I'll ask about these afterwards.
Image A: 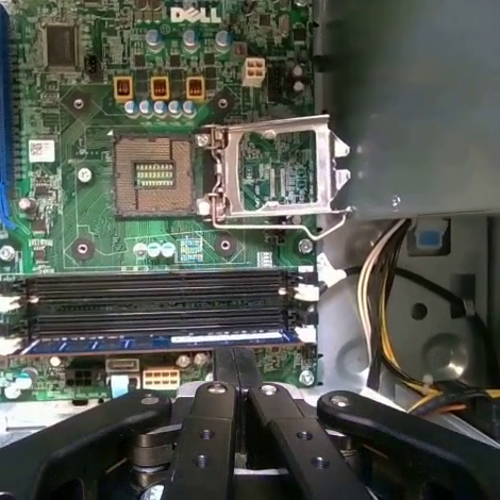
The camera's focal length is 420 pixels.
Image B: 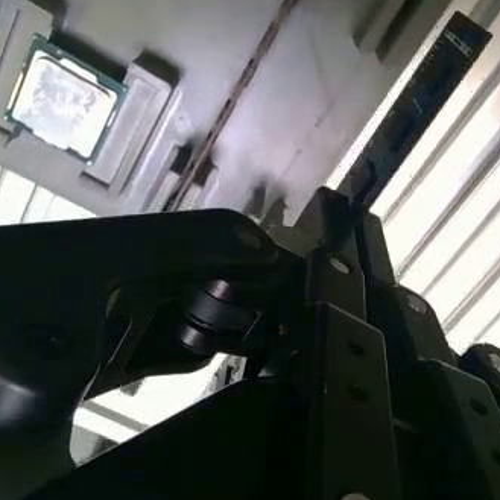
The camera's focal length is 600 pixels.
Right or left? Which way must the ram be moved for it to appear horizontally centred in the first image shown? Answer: Right.
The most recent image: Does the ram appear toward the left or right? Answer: Right.
